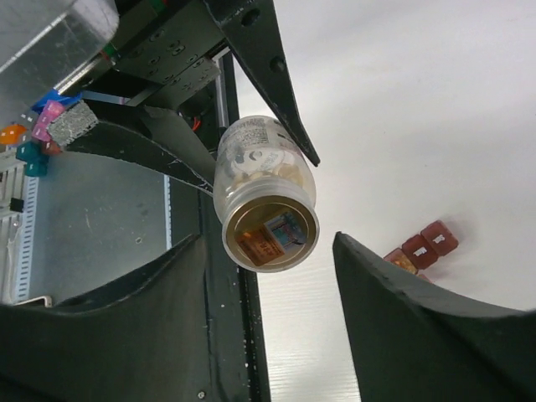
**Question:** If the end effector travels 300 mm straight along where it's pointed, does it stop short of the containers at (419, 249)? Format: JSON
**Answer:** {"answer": false}

